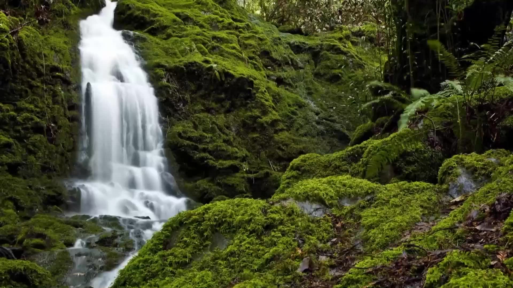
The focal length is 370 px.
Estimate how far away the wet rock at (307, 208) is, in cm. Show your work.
Opposite edges: (280, 201), (328, 212)
Real size ~ 34.0 cm
Size in pixels = sqrt((328 - 280)**2 + (212 - 201)**2) = 49 px
Distance = focal length * real size / size in pixels = 370 * 34.0 / 49 = 256.7 cm
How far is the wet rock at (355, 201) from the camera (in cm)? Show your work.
Opposite edges: (339, 200), (372, 197)
Real size ~ 23.5 cm
Size in pixels = sqrt((372 - 339)**2 + (200 - 197)**2) = 33 px
Distance = focal length * real size / size in pixels = 370 * 23.5 / 33 = 263.5 cm
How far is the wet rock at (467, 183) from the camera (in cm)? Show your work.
Opposite edges: (470, 171), (452, 198)
Real size ~ 22.7 cm
Size in pixels = sqrt((470 - 452)**2 + (198 - 171)**2) = 32 px
Distance = focal length * real size / size in pixels = 370 * 22.7 / 32 = 262.5 cm
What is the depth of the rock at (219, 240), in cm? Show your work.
Opposite edges: (211, 241), (228, 241)
Real size ~ 11.0 cm
Size in pixels = 228 - 211 = 17 px
Distance = focal length * real size / size in pixels = 370 * 11.0 / 17 = 239.4 cm
